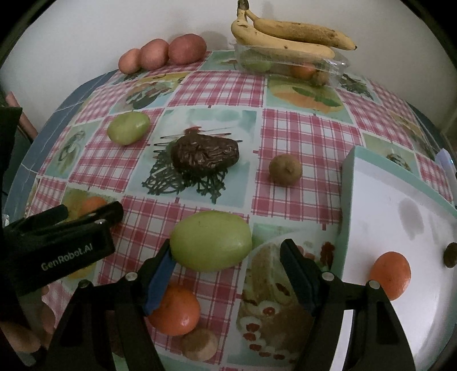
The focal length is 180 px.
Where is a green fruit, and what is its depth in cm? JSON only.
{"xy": [210, 241], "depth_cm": 9.5}
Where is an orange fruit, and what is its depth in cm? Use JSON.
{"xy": [176, 316], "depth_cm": 8.3}
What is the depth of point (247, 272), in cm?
11.7
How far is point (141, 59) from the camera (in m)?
0.263
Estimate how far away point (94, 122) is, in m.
0.222
